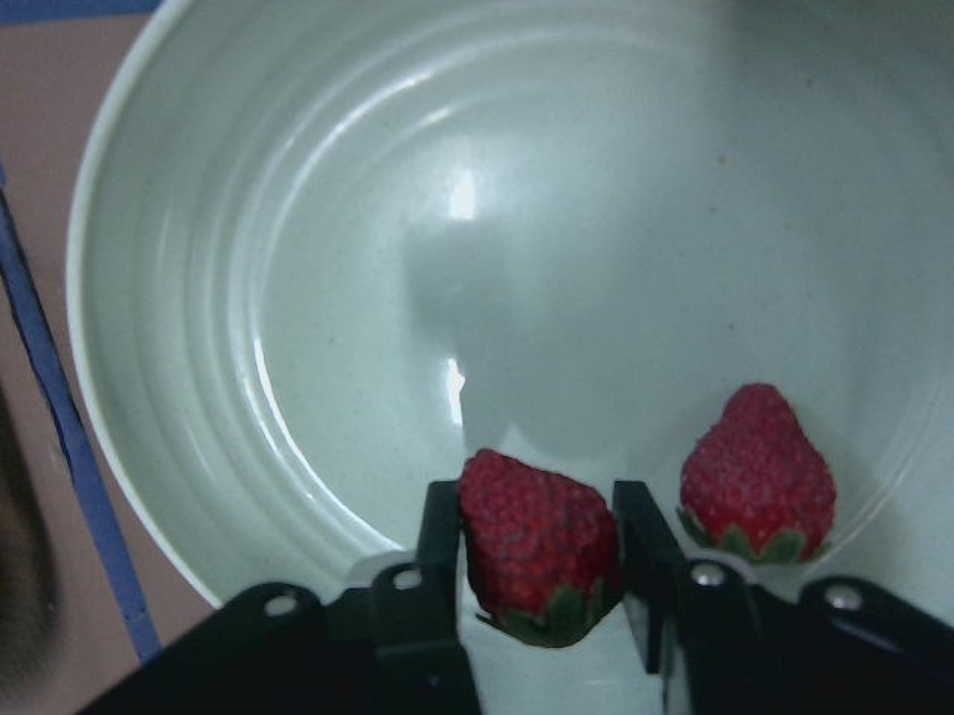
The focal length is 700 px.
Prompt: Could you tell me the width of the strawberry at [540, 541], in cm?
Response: Roughly 3.0 cm.

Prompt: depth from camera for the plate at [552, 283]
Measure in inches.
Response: It's 5.8 in away.

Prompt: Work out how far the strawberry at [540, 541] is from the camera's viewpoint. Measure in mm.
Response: Close to 131 mm.

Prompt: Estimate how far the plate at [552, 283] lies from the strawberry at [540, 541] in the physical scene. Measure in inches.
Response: Around 2.1 in, point to point.

